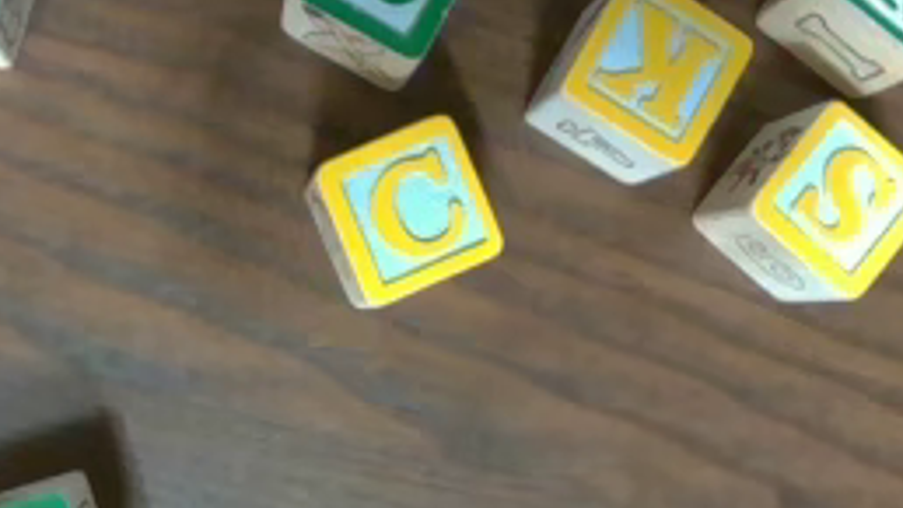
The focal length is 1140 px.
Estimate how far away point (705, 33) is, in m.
0.23
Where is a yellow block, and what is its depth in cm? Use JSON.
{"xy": [397, 190], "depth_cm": 22.2}
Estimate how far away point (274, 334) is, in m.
0.25
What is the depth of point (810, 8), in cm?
23.8
